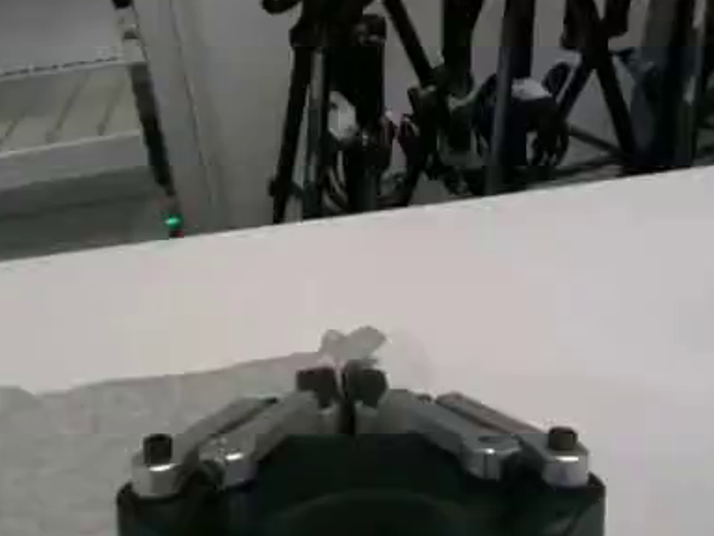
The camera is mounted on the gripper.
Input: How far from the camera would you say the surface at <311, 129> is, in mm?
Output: 793 millimetres.
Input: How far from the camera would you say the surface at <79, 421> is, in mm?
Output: 213 millimetres.
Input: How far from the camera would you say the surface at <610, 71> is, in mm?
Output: 948 millimetres.
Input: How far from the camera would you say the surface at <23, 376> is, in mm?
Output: 236 millimetres.
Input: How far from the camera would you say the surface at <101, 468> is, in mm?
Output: 195 millimetres.
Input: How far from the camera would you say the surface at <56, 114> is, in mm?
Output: 761 millimetres.
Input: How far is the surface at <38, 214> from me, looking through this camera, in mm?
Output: 996 millimetres.
